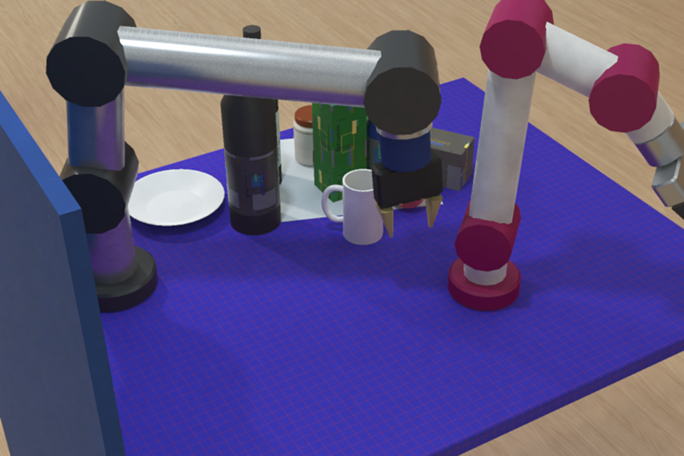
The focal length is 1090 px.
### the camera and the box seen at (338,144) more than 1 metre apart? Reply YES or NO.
YES

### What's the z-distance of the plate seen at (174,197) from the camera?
1.94 metres

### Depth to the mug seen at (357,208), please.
1.78 metres

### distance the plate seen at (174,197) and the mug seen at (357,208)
0.36 metres

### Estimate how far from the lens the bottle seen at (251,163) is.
1.76 metres

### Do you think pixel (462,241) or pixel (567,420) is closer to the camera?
pixel (462,241)

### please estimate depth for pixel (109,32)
1.46 metres

